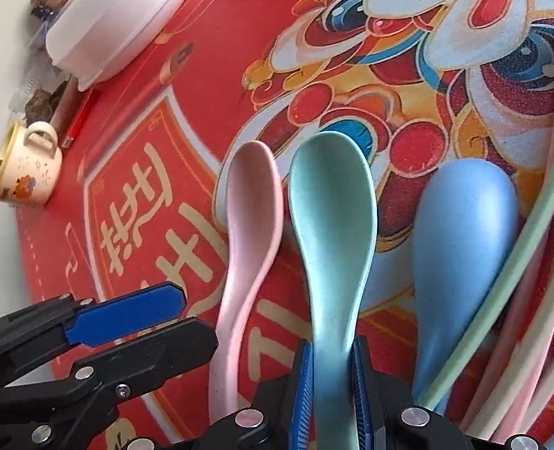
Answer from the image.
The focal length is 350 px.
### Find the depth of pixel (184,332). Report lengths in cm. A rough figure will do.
12 cm.

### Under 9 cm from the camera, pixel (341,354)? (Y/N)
N.

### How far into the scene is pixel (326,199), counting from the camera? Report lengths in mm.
132 mm.

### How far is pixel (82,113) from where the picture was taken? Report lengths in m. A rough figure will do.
0.38 m.

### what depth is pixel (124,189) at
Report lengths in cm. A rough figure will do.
26 cm.

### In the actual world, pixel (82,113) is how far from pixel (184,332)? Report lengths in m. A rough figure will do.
0.39 m.

